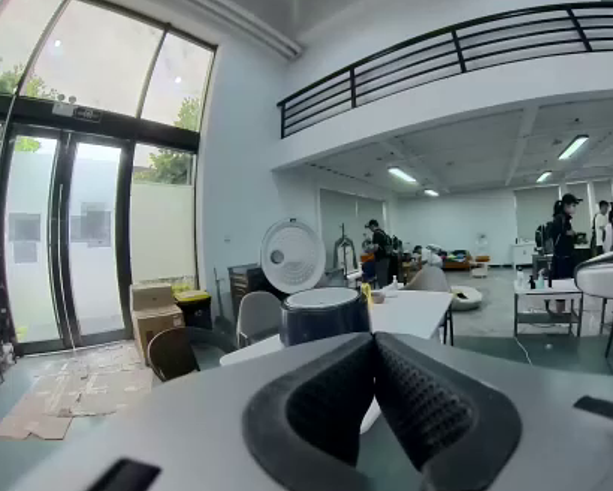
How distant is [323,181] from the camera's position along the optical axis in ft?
17.330

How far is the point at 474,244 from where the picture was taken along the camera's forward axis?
19.395ft

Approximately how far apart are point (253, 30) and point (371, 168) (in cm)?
389.4

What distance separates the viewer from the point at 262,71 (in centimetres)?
398.7

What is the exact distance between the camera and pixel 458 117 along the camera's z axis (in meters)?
2.034

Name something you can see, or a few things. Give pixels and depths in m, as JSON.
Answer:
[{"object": "cooker", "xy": [323, 313], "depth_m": 0.648}]

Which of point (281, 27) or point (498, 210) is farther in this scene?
point (498, 210)

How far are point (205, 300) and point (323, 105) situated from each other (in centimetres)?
355.5

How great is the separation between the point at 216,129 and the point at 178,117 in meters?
0.647

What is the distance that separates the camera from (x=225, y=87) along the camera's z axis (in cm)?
355.3

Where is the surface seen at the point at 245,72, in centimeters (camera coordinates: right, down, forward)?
(-133.5, -321.3, 377.0)

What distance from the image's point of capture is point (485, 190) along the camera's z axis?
550.5cm

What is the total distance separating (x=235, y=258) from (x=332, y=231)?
2.517 metres

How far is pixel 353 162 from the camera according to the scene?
4.652 m

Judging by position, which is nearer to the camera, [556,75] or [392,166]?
[556,75]

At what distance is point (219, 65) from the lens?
3424 mm

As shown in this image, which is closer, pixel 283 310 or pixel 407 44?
pixel 283 310

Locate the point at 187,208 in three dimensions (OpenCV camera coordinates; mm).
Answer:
(-1890, -540, 3572)
